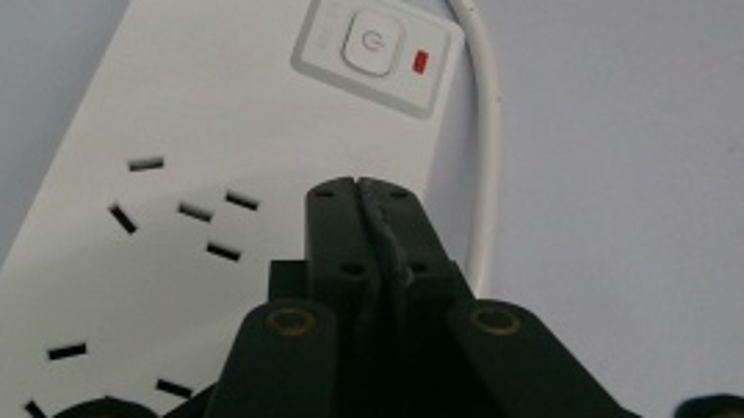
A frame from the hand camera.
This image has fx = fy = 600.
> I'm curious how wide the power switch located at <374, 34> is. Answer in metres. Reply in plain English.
Best guess: 0.013m.
